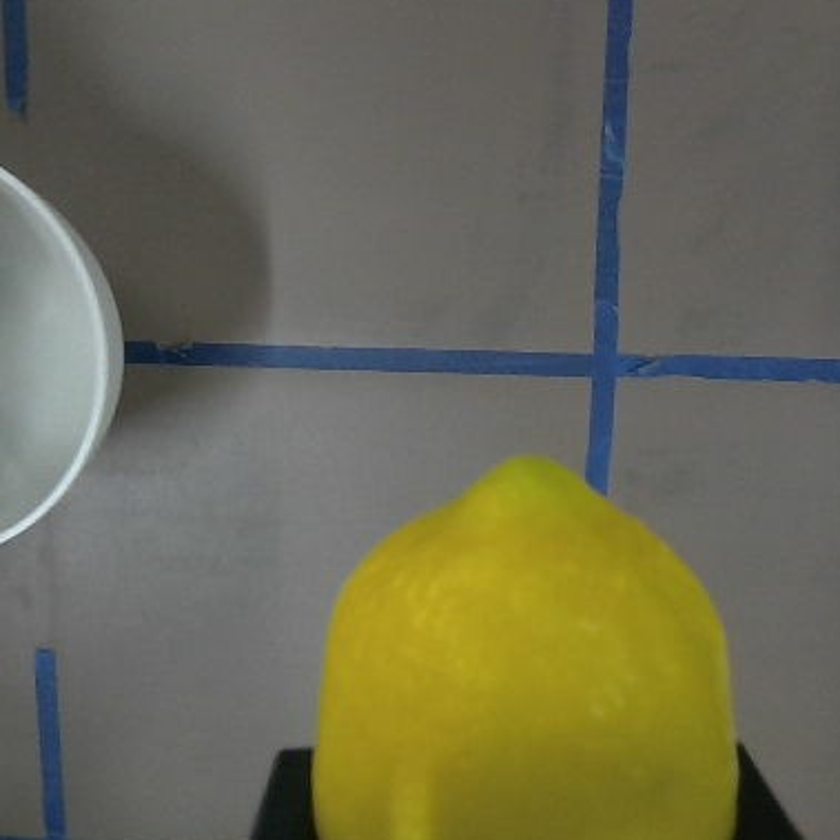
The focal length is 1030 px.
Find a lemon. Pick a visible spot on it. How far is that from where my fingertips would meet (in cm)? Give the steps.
Where the fingertips would meet: pixel (506, 801), depth: about 16.0 cm
Lemon: pixel (526, 761), depth: about 11.6 cm
Ahead = object depth - fingertip depth = 11.6 - 16.0 = -4.4 cm
Right of the fingertips: about -0.1 cm
Down from the fingertips: about -2.0 cm
Straight-line distance = sqrt(ahead^2 + right^2 + down^2) = sqrt((-4.4)^2 + (-0.1)^2 + (-2.0)^2) = 4.8 cm
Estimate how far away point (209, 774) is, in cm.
47.7
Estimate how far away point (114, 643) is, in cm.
46.5
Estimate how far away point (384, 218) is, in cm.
42.1
